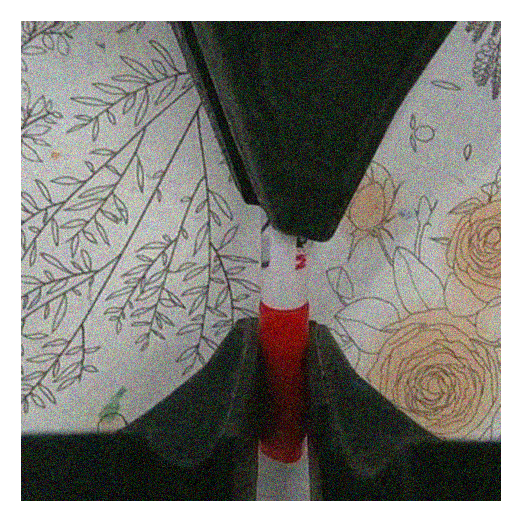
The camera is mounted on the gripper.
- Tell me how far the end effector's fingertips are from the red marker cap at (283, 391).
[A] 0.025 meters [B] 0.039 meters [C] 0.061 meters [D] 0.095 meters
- A
